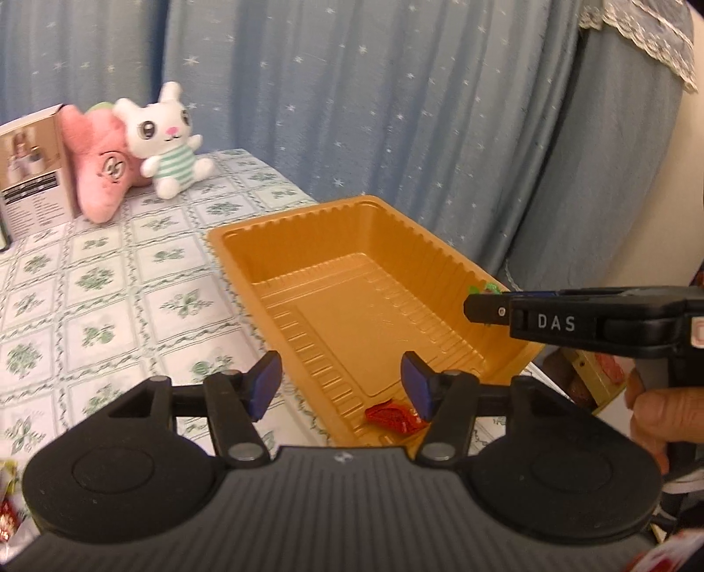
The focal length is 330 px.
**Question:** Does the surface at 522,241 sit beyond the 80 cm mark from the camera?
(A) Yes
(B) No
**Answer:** (A)

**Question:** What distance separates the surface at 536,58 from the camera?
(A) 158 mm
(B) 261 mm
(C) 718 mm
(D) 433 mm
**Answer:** (C)

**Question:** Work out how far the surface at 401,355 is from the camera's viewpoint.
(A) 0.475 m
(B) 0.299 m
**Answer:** (B)

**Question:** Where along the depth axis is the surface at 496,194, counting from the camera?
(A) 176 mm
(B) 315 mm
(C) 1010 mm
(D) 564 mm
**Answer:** (C)

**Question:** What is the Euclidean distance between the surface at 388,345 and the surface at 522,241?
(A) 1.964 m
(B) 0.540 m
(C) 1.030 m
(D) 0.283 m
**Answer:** (C)

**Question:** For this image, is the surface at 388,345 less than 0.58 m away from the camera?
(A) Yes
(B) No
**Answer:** (A)

